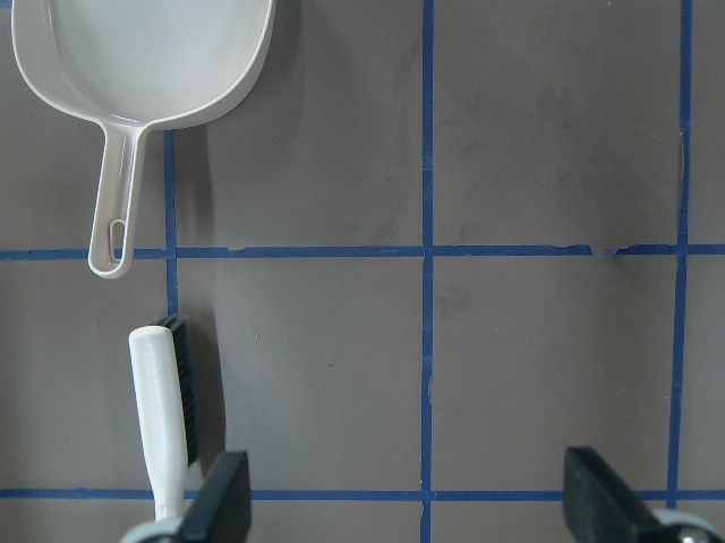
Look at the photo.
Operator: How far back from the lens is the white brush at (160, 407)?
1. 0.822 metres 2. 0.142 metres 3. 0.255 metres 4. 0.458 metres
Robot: 4
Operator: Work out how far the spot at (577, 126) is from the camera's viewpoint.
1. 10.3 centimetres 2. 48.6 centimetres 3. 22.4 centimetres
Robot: 2
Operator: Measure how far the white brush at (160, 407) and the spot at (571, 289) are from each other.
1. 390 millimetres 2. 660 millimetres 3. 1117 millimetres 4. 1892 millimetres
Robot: 1
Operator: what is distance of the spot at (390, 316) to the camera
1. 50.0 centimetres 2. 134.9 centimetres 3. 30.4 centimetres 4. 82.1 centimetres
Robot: 1
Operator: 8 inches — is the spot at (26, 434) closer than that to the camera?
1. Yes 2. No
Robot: 2
